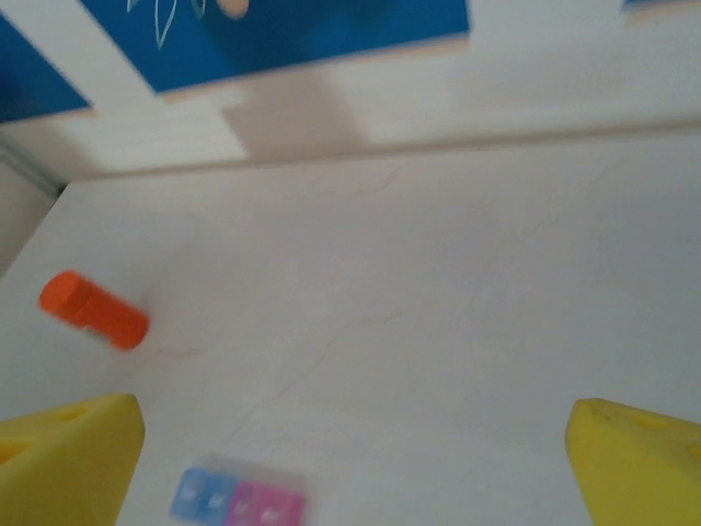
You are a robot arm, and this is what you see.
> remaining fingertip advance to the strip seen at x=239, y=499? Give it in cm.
15.8
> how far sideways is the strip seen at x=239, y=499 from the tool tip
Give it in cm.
9.3 left
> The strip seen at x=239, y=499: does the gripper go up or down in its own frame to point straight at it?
down
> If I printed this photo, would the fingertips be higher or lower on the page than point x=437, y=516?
higher
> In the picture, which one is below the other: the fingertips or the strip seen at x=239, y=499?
the strip seen at x=239, y=499
